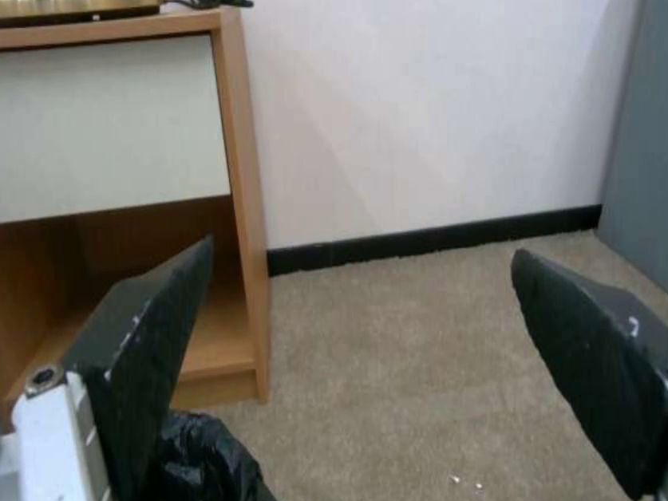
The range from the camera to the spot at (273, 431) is 60.3 cm.
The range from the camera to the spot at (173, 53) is 43.4 cm.
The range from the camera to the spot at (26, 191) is 46.8 cm.
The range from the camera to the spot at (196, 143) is 47.7 cm.
